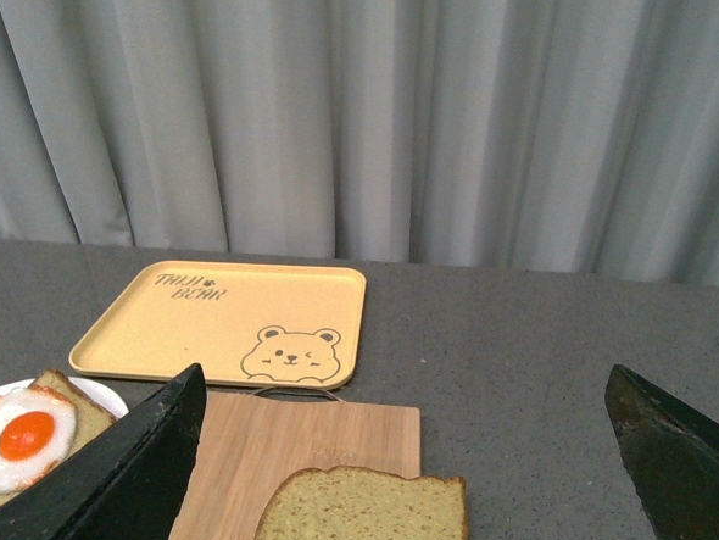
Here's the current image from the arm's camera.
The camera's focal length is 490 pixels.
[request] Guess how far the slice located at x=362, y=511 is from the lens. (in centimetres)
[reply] 35.0
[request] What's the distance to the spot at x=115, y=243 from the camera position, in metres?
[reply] 0.757
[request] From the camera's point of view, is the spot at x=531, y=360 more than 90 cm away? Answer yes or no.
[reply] No.
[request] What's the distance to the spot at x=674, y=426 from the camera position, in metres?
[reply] 0.080
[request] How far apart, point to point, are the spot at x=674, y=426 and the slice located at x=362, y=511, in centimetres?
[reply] 31.2
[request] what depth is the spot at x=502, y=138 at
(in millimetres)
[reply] 638
